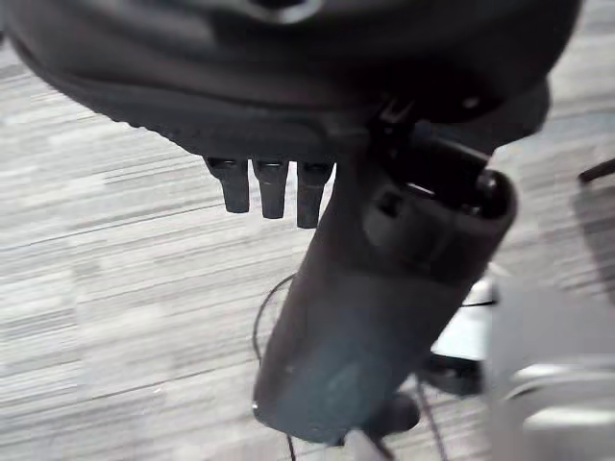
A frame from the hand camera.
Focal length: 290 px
farther from camera: pixel column 318, row 298 or pixel column 197, row 223?
Pixel column 197, row 223.
Compute the depth of pixel column 587, row 70 in camera coordinates.
30.1 inches.
Pixel column 16, row 36 — depth?
1.8 inches.
What depth would a depth sensor at the camera report for pixel column 61, row 126?
25.1 inches.
Camera-to-pixel column 97, row 428 range?
21.4 inches.
How far from the camera would you say pixel column 163, row 238 is?
24.1 inches.
Quick check: how far is pixel column 197, row 223 from pixel column 16, row 36?
24.0 inches.
